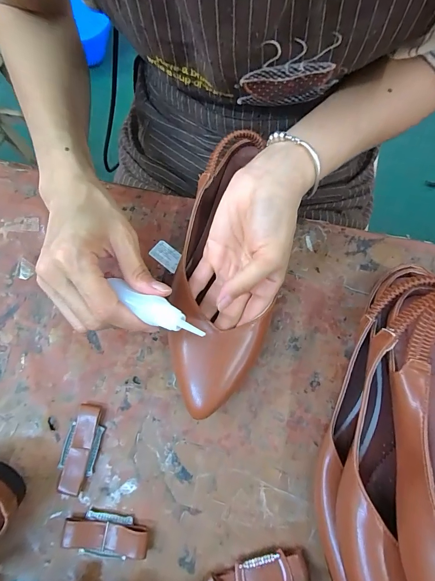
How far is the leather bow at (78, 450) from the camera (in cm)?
26.4
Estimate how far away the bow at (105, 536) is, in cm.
24.5
